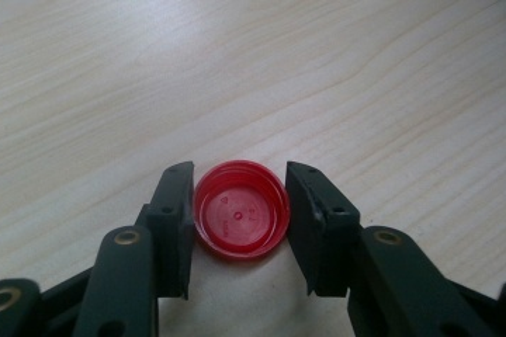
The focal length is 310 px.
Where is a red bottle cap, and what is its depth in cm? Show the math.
Location: (241, 194)
Edges: (241, 160), (241, 259)
Span in pixels = 259 - 160 = 99 px
Physical span ≈ 3.2 cm
Distance from the camera = focal length × physical span / span in pixels = 310 × 3.2 / 99 = 10.0 cm
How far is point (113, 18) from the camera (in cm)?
15.8
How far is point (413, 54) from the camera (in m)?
0.151
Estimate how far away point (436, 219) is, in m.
0.113
